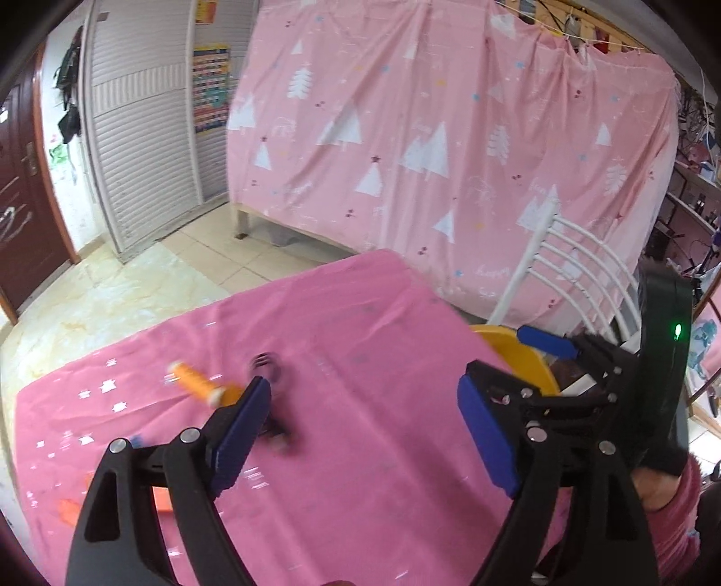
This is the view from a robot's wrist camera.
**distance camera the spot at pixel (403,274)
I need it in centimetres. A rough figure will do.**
34 cm.

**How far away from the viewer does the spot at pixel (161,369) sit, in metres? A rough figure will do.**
The depth is 0.20 m.

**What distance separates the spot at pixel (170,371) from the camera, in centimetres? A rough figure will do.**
It's 20 cm away.

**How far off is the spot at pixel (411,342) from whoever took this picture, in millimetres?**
267 mm, roughly.

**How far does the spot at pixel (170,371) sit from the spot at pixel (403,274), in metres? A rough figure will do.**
~0.28 m

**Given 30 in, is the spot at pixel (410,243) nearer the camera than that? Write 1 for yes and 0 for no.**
0

